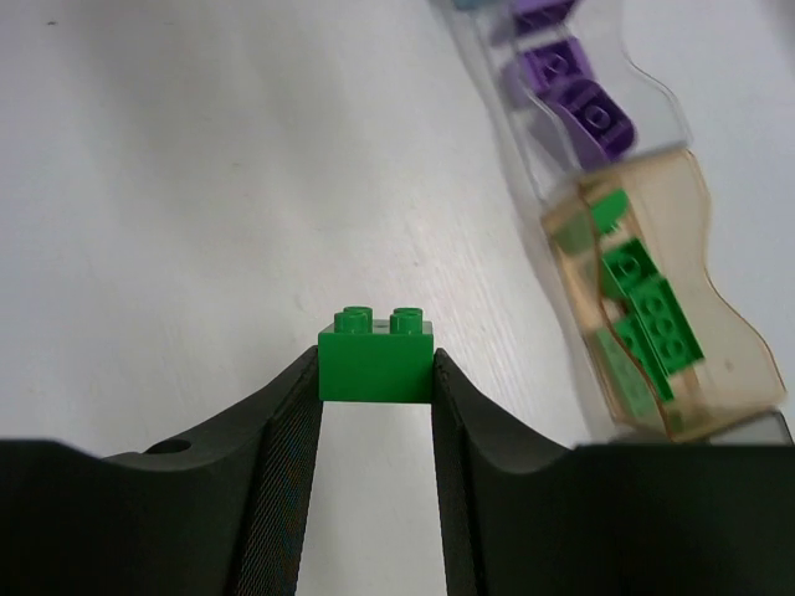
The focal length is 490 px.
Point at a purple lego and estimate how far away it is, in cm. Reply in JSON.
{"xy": [600, 129], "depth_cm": 31.5}
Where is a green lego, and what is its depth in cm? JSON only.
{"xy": [370, 360], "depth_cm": 13.1}
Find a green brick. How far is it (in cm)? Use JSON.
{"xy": [627, 266], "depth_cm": 33.1}
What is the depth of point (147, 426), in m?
0.303
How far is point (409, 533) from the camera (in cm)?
31.1
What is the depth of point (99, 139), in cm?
32.2
